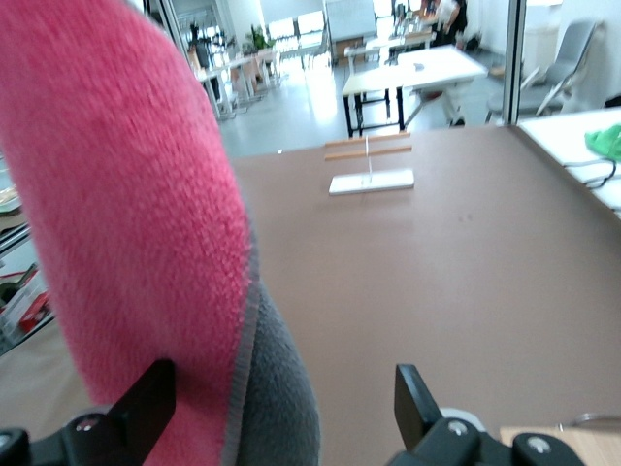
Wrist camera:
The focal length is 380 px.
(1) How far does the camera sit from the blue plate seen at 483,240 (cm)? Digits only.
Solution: no blue plate in this image
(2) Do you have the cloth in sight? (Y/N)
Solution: Y
